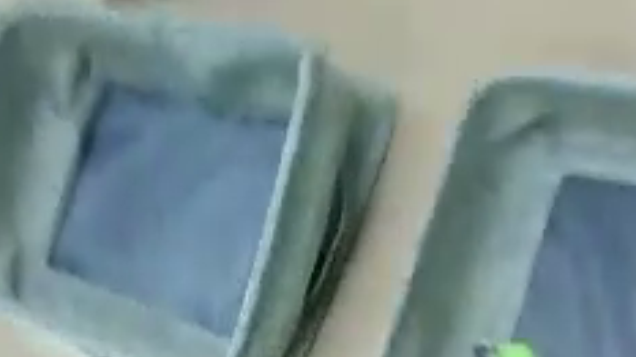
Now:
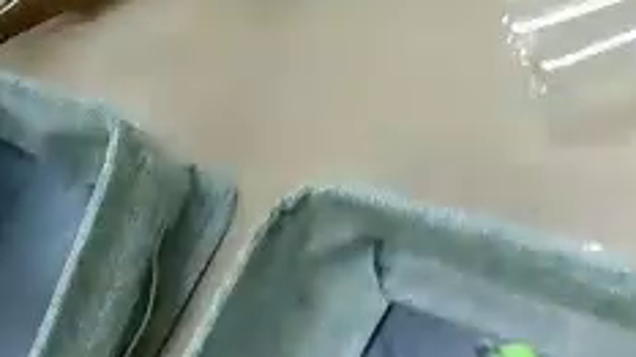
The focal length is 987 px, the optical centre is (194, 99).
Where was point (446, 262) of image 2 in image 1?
[610, 132]
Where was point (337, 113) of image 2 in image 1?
[479, 17]
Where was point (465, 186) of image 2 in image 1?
[612, 68]
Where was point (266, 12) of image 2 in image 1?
out of view
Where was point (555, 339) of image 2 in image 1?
out of view
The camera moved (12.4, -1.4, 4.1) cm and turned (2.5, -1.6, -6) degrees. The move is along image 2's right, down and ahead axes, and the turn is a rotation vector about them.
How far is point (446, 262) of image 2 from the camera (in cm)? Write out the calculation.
In image 1: (610, 132)
Lens distortion: too large to triangulate
Estimated depth ≈ 48.2 cm
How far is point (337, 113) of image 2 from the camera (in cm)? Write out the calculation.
In image 1: (479, 17)
Lens distortion: too large to triangulate
Estimated depth ≈ 59.2 cm
